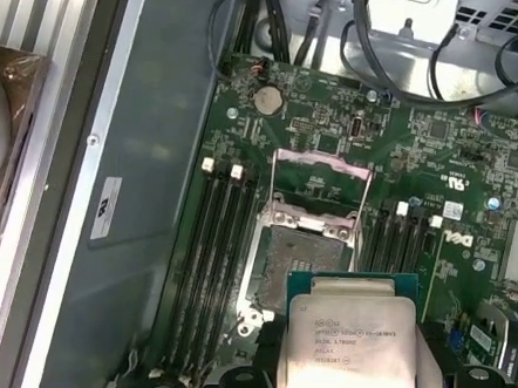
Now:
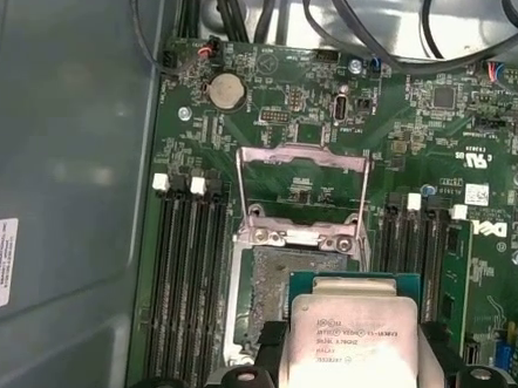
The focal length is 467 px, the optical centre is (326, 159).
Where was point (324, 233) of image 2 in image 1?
[328, 223]
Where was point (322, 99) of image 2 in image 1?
[342, 117]
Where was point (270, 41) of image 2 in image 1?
[306, 64]
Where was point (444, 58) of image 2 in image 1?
[443, 99]
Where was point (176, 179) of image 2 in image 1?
[220, 164]
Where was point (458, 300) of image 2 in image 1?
[425, 288]
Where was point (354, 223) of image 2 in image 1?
[353, 218]
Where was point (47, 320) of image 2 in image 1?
[122, 254]
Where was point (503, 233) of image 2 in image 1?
[469, 244]
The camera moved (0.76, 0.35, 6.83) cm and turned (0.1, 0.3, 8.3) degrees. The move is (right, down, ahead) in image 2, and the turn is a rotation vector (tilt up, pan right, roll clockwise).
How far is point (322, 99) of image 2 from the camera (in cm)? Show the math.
Match in image 1: (342, 117)
Lens distortion: small
With the camera's turn undone = (342, 117) rotated by (-0.1, -0.3, -8.3) degrees = (333, 116)
Parallax in y = 116 − 99 = 17 px
Pixels from centre = 116 − 159 = -43 px
Depth = (focal length × move down − pixels from centre × move ahead) ÷ parallax = (467 × 0.35 − (-43) × 6.83) ÷ 17 = (163.45 − (-293.69)) ÷ 17 = 457.14 ÷ 17 = 26.9 cm
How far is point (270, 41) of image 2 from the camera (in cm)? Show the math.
Match in image 1: (306, 64)
Lens distortion: small
With the camera's turn undone = (306, 64) rotated by (-0.1, -0.3, -8.3) degrees = (290, 69)
Parallax in y = 69 − 41 = 28 px
Pixels from centre = 69 − 159 = -90 px
Depth = (focal length × move down − pixels from centre × move ahead) ÷ parallax = (467 × 0.35 − (-90) × 6.83) ÷ 28 = (163.45 − (-614.7)) ÷ 28 = 778.15 ÷ 28 = 27.8 cm
